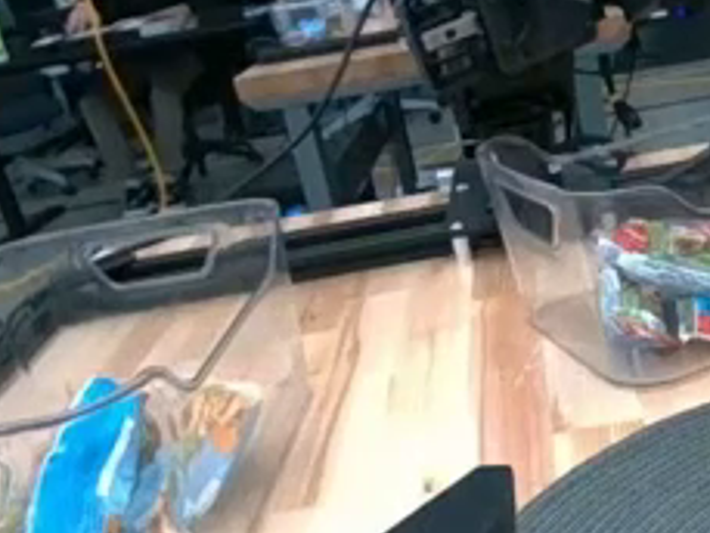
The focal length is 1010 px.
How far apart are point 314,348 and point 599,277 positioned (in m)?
0.223

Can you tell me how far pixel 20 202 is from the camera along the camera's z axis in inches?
152.77

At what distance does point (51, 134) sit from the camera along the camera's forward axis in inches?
154.36

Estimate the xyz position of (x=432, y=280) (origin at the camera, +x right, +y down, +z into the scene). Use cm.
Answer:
(5.6, 1.0, 70.5)

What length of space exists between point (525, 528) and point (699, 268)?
0.539 ft

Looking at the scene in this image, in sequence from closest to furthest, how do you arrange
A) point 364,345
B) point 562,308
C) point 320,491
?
point 320,491, point 562,308, point 364,345

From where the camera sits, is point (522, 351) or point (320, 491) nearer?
point (320, 491)

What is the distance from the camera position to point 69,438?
419 mm

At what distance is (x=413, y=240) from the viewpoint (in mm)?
755

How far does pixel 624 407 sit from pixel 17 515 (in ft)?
0.859

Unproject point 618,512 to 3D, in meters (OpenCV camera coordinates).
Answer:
(0.104, 0.098, 0.384)

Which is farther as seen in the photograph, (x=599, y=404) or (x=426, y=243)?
(x=426, y=243)

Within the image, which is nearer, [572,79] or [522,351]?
[522,351]

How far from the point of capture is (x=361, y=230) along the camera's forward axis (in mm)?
791

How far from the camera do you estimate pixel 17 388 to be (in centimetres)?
67.4

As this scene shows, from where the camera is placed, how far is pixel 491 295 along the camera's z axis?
2.126 feet

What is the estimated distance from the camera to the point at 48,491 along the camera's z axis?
0.400 m

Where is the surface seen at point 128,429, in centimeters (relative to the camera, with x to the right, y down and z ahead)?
(-8.8, 6.6, 42.9)

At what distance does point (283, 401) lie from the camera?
535 mm

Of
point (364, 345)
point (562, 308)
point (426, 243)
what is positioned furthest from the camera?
point (426, 243)

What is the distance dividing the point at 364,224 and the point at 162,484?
1.291 feet

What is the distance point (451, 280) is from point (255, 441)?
241 mm

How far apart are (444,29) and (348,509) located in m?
0.262
